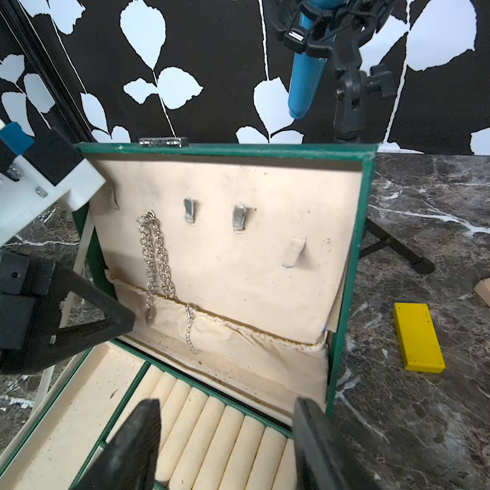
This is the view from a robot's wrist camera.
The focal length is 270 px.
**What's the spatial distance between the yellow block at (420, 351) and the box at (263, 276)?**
Somewhere around 17.5 centimetres.

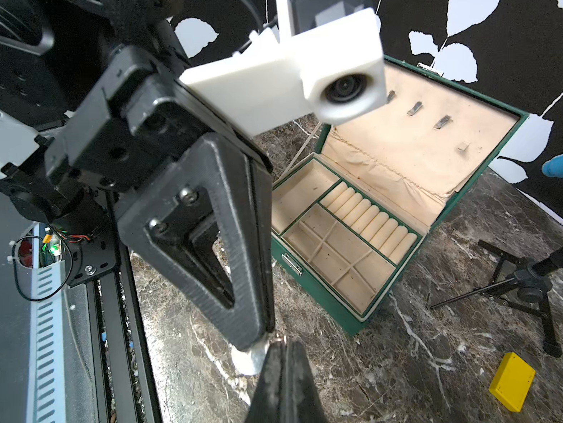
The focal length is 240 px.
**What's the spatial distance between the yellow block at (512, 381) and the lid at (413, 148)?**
Somewhere around 30.3 centimetres.

